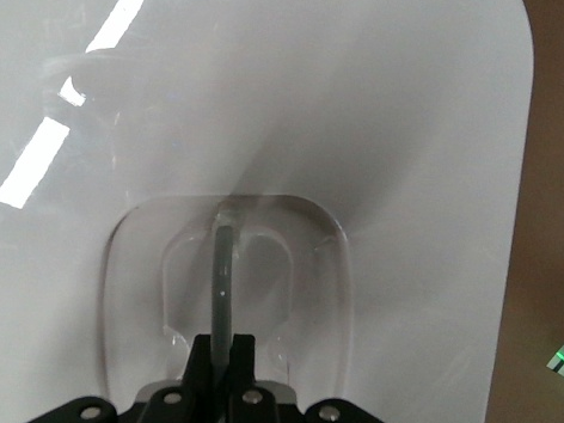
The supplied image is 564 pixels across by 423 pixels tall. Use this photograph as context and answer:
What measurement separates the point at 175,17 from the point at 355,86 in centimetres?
6.6

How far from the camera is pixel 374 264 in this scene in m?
0.187

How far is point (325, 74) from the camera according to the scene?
16.1cm

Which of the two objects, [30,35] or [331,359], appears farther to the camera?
[331,359]

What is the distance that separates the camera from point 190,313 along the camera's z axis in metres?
0.183

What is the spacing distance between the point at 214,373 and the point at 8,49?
0.122 metres

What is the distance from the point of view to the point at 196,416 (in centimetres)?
11.9

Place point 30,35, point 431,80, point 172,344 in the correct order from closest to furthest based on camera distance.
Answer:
point 30,35
point 431,80
point 172,344

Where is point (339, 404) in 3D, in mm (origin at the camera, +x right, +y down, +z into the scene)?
(14, 47, 115)

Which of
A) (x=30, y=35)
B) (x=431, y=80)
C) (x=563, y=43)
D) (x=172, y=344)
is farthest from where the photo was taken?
(x=563, y=43)

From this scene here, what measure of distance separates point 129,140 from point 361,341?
120 millimetres

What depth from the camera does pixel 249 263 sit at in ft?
0.603

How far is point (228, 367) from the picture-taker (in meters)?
0.140

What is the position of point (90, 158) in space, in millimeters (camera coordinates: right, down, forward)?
(-68, -19, 160)

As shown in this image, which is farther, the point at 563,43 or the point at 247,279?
the point at 563,43

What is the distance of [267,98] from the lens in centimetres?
16.4

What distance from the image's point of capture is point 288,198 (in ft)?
0.592

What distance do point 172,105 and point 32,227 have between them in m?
0.067

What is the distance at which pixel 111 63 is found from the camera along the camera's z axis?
150 millimetres

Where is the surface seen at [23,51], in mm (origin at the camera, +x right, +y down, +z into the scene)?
(-84, -52, 143)

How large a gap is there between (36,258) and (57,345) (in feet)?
0.115

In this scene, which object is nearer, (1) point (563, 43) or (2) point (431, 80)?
(2) point (431, 80)

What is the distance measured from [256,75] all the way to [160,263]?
80 millimetres
